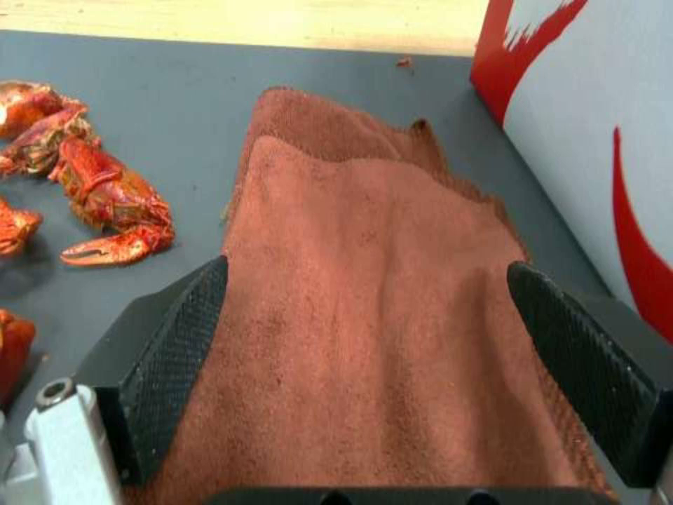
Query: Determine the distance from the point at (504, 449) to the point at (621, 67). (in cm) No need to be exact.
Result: Roughly 12 cm in a straight line.
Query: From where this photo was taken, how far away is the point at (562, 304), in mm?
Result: The depth is 95 mm.
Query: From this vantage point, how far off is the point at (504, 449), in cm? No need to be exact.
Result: About 11 cm.
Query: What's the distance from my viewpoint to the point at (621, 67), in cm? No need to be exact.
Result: The camera is 14 cm from the point at (621, 67).
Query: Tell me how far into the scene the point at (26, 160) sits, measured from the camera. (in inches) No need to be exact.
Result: I'd say 7 in.
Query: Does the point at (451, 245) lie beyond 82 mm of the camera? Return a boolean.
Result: True
